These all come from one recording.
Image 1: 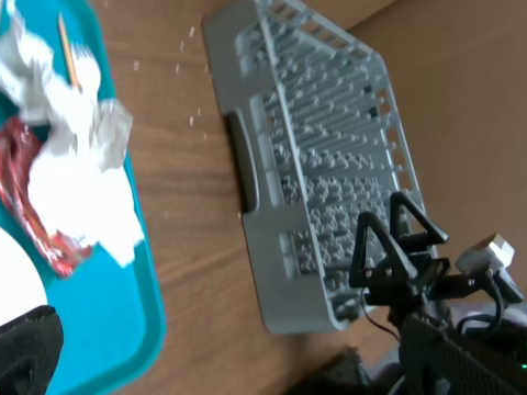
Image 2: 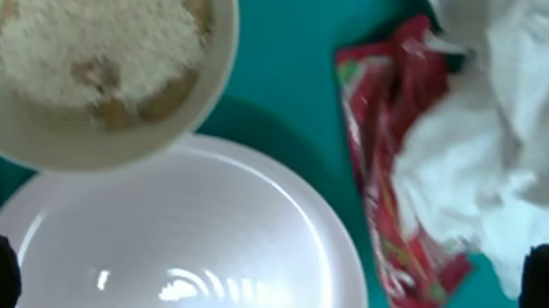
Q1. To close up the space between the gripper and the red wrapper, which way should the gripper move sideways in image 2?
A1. right

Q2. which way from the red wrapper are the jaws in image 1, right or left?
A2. right

